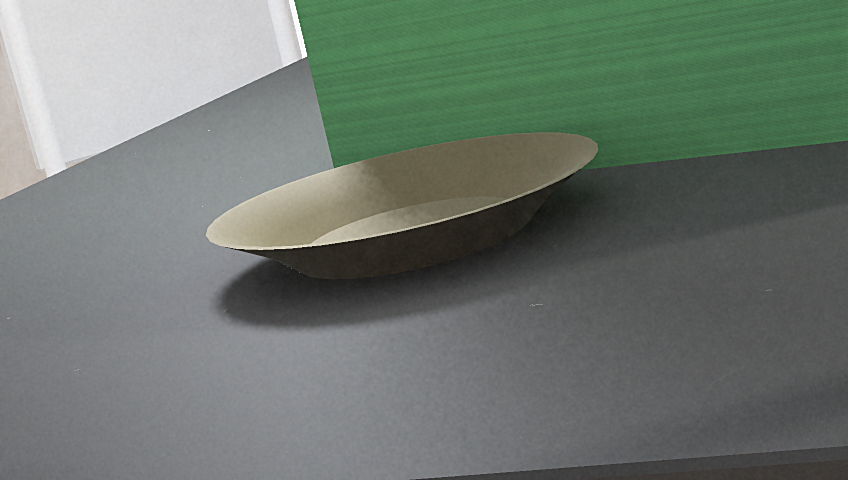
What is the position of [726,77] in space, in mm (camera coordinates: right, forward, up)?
(116, 543, 62)

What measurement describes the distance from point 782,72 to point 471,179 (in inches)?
5.00

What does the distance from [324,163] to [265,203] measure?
0.573ft

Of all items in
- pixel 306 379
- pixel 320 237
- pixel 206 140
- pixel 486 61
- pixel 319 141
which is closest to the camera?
pixel 306 379

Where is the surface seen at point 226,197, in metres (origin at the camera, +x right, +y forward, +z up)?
(-0.098, 0.701, 0.021)

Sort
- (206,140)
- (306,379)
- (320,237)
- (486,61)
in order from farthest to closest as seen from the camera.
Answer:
(206,140), (486,61), (320,237), (306,379)

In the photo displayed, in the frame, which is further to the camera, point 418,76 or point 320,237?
point 418,76

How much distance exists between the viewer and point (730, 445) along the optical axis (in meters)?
0.293

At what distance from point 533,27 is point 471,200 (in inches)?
3.05

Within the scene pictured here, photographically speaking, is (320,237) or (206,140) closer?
(320,237)

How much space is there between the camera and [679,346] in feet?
1.168

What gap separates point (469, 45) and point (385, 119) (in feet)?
0.177

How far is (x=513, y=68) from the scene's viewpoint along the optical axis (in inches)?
22.92

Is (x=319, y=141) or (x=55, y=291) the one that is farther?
(x=319, y=141)

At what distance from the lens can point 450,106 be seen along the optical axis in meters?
0.601

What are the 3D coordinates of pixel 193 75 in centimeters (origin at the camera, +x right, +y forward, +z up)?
(-32.9, 202.0, 23.5)

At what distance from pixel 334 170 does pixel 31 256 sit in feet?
0.554

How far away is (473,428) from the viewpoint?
333mm

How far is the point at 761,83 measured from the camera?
53.8 cm

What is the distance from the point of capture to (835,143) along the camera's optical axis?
0.530 metres

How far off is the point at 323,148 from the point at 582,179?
24.9cm

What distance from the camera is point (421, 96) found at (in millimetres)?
606

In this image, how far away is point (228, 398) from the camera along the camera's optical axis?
39.5 centimetres
